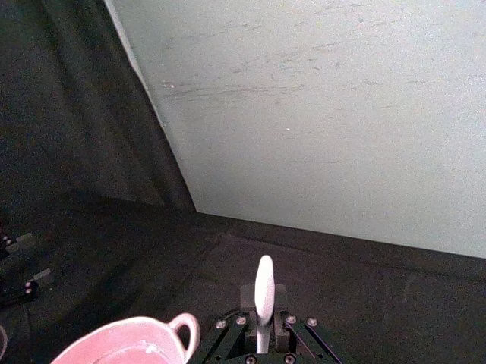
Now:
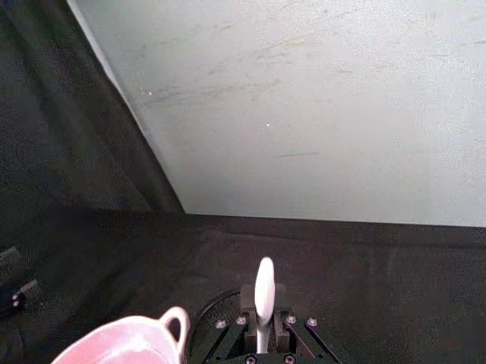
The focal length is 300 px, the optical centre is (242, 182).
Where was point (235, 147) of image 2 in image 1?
[252, 148]
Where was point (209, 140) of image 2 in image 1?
[226, 139]
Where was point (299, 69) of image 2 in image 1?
[326, 76]
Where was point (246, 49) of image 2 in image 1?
[274, 51]
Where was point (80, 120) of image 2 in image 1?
[100, 108]
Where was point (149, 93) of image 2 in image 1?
[171, 86]
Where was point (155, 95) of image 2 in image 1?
[177, 88]
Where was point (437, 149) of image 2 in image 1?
[461, 171]
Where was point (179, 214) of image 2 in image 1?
[191, 213]
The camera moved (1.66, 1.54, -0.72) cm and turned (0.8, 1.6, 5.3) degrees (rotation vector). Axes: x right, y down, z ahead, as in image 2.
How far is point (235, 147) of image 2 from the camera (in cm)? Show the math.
Same point in image 1: (252, 148)
Lens distortion: small
With the camera's turn undone = (252, 148) rotated by (-0.8, -1.6, -5.3) degrees = (241, 152)
Shift in x = 241 - 235 = 6 px, too small to triangulate
Depth: about 83.5 cm
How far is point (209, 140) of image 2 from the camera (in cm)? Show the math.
Same point in image 1: (226, 139)
Lens distortion: small
With the camera's turn undone = (226, 139) rotated by (-0.8, -1.6, -5.3) degrees = (214, 145)
Shift in x = 214 - 209 = 5 px, too small to triangulate
Depth: about 85.9 cm
